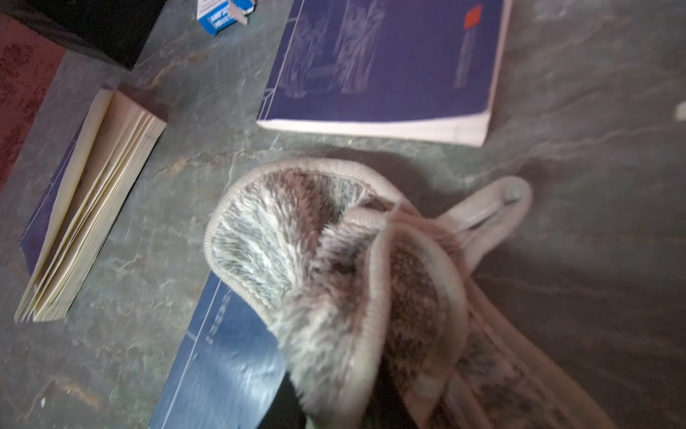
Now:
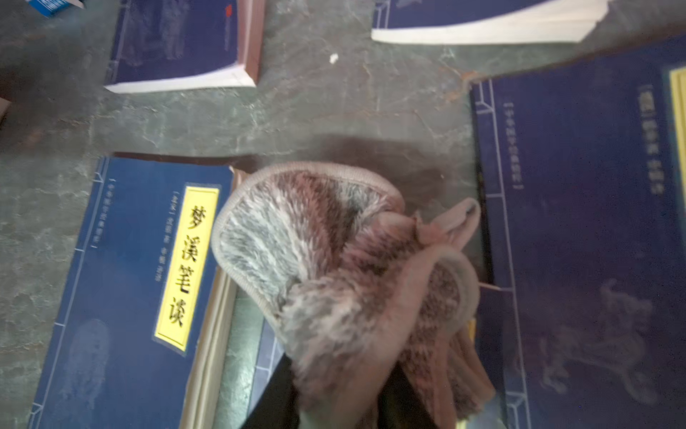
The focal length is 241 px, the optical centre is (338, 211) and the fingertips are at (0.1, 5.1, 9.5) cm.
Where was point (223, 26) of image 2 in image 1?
[459, 46]
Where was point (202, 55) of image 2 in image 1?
[405, 92]
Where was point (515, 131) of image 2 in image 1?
out of view
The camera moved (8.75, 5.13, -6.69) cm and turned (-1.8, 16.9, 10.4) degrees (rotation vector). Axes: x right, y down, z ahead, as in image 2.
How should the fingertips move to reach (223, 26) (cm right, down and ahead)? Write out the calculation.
In image 1: (459, 46)
Lens distortion: small
Corrected for the turn = (459, 46) rotated by (1.8, -16.9, -10.4) degrees = (352, 36)
Shift in x = 352 - 223 = 129 px
Pixels from centre = 352 - 338 = 14 px
Depth = (focal length * move right - pixels from centre * move ahead) / shift = (241 * 8.75 - 14 * (-6.69)) / 129 = (2108.75 - (-93.66)) / 129 = 2202.41 / 129 = 17.1 cm
Right of the camera ~ -8.1 cm
Down from the camera ~ -12.3 cm
Offset = (right, down, depth) - fingertips = (-8.1, -12.3, 17.1) - (0.1, 5.1, 9.5) = (-8.2, -17.4, 7.6) cm
Would closing now pinch that exact spot? no
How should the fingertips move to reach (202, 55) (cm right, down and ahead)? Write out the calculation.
In image 1: (405, 92)
Lens distortion: small
Corrected for the turn = (405, 92) rotated by (1.8, -16.9, -10.4) degrees = (310, 82)
Shift in x = 310 - 202 = 108 px
Pixels from centre = 310 - 338 = -28 px
Depth = (focal length * move right - pixels from centre * move ahead) / shift = (241 * 8.75 - (-28) * (-6.69)) / 108 = (2108.75 - 187.32) / 108 = 1921.43 / 108 = 17.8 cm
Right of the camera ~ -10.1 cm
Down from the camera ~ -10.7 cm
Offset = (right, down, depth) - fingertips = (-10.1, -10.7, 17.8) - (0.1, 5.1, 9.5) = (-10.2, -15.8, 8.3) cm
Would closing now pinch that exact spot? no
